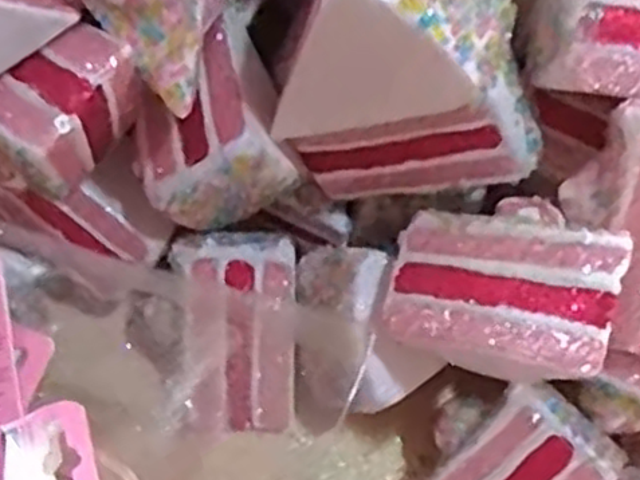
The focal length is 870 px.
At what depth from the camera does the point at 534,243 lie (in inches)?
11.91

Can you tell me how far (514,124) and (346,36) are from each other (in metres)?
0.071

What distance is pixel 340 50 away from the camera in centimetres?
28.5

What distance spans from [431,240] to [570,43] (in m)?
0.082

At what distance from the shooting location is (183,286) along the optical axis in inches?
14.50

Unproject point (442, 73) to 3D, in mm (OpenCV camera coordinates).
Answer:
(38, -52, 281)

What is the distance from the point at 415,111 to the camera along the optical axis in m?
0.300

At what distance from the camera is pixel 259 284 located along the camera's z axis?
362 mm

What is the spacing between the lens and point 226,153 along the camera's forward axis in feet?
1.026

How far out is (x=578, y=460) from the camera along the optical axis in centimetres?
32.8

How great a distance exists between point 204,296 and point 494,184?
0.128 metres

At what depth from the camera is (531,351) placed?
0.289m

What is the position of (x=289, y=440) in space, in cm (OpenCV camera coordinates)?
(-1.4, 9.0, 38.2)

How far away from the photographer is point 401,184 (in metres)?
0.350

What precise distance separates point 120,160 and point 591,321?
0.191m

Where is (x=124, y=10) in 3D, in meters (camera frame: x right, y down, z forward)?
(-0.062, -0.072, 0.275)

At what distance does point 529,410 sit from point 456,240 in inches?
2.95
